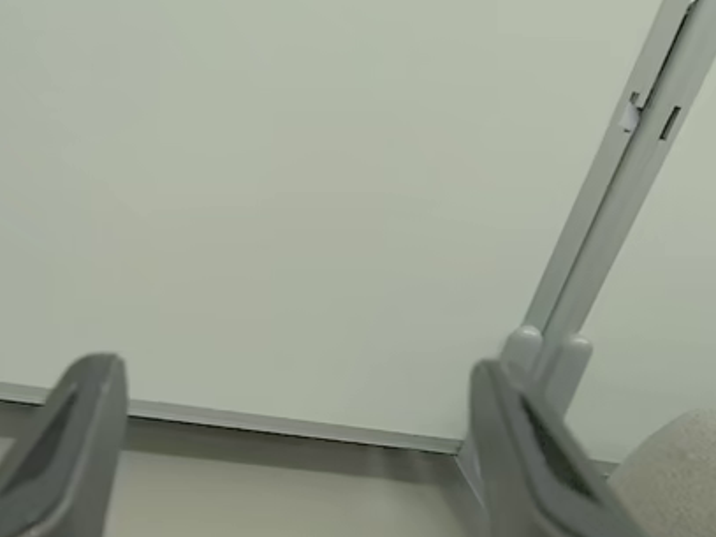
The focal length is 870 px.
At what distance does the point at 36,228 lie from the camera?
76.7 centimetres

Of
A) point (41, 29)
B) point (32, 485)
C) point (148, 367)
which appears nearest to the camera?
point (32, 485)

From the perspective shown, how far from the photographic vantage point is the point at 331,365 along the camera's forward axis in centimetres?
91.6

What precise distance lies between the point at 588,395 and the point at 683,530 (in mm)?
407

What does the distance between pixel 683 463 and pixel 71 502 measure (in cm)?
64.7

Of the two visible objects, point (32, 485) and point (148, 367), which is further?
point (148, 367)

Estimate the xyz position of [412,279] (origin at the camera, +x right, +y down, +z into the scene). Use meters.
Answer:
(0.055, 0.012, 0.896)

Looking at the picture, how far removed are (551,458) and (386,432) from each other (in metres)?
0.90

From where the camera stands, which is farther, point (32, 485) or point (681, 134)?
point (681, 134)

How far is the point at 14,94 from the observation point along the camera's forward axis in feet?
2.34

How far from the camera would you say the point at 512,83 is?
2.742 feet

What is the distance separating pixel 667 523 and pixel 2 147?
2.013 feet

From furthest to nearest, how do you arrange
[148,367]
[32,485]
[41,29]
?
[148,367]
[41,29]
[32,485]

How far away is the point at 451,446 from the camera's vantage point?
1003 millimetres

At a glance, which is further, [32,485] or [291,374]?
[291,374]

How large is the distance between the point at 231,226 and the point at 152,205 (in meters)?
0.08

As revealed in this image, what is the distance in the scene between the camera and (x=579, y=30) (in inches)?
32.74

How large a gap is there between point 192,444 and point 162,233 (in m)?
0.28

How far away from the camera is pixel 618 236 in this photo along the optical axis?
0.94 metres

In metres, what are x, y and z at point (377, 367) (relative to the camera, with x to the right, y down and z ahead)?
(0.020, 0.107, 0.931)

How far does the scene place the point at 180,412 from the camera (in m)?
0.89

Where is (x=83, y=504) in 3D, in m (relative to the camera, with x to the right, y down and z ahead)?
(-0.028, 0.024, 0.083)

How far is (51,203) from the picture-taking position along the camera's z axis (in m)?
0.76
